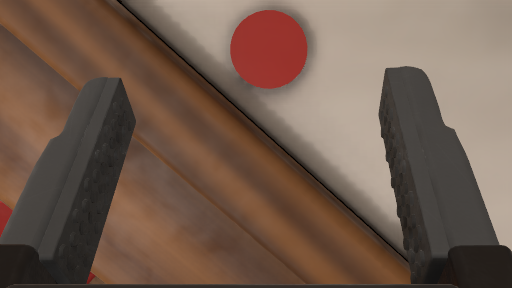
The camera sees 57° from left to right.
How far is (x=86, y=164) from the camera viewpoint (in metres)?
0.105

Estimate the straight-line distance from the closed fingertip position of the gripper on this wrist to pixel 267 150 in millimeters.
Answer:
141

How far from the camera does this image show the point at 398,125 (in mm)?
107

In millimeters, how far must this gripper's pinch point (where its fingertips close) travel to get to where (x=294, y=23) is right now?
145

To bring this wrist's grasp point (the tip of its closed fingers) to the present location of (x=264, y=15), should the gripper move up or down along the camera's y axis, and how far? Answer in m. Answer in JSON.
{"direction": "up", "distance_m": 0.058}

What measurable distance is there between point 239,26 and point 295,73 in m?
0.041

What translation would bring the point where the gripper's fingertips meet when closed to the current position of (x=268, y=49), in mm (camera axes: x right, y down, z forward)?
(8, -40, 138)

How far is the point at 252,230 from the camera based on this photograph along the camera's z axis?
281 millimetres

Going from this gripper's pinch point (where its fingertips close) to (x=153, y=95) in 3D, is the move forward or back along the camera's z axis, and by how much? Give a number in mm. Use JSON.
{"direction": "forward", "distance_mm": 131}

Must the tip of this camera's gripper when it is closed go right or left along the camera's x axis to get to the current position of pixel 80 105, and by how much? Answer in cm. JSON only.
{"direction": "left", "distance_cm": 4.3}

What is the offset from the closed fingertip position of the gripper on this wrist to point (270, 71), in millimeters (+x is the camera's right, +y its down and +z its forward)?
(9, -28, 141)

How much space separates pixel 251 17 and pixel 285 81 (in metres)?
0.041

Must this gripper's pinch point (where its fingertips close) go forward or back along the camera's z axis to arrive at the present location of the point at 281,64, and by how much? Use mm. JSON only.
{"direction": "forward", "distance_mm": 140}

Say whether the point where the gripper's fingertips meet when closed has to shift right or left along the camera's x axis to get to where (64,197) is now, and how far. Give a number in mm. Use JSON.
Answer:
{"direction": "left", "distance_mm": 39}

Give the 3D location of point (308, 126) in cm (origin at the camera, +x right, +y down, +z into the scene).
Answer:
(3.2, -1.1, 28.5)

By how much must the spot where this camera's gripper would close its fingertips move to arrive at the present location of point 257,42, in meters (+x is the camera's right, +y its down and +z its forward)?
(0.002, -0.044, 0.137)

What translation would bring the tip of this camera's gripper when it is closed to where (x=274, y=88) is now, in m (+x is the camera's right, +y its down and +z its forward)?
(0.012, -0.020, 0.150)

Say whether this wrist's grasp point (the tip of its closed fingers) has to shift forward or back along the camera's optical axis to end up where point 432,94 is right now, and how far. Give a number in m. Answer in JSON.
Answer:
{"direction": "back", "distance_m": 0.018}

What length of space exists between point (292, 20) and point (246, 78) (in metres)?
0.042

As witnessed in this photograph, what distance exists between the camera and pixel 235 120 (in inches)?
10.48
